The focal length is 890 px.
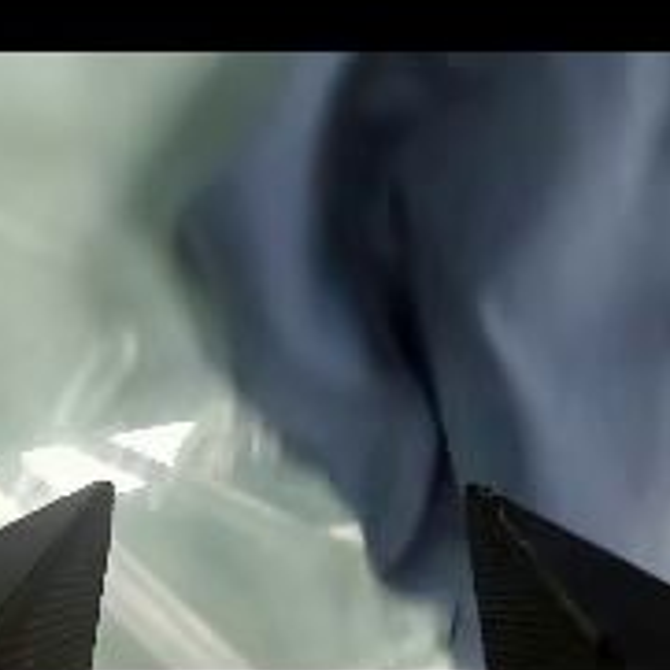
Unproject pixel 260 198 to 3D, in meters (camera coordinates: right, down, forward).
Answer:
(-0.017, -0.031, 0.200)

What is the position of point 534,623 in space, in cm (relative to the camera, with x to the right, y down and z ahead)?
(2.1, 3.0, 9.3)

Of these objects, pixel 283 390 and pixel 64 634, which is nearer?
pixel 64 634

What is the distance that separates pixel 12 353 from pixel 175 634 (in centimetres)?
10.1

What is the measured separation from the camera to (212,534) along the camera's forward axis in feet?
0.752

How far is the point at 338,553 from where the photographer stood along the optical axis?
27.5cm

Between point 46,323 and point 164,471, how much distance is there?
5.3cm

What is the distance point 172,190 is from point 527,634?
121 millimetres

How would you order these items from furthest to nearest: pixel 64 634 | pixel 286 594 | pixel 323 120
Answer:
pixel 286 594 > pixel 323 120 > pixel 64 634

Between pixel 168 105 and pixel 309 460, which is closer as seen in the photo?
pixel 168 105

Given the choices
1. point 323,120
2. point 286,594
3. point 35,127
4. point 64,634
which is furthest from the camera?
point 286,594

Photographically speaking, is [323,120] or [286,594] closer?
[323,120]

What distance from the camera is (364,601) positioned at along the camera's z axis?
0.297 meters

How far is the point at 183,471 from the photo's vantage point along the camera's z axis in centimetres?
21.3

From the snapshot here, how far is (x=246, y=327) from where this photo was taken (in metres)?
0.211

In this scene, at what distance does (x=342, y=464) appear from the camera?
0.843ft

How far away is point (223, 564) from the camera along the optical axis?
23.7 centimetres

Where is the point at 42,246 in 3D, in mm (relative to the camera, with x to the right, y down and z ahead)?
(-55, -17, 166)

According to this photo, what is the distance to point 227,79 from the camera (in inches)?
7.29

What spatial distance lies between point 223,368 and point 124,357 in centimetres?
3.0

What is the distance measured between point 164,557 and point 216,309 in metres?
0.065

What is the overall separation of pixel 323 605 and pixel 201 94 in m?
0.168

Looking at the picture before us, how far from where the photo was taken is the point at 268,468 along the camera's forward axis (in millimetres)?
236
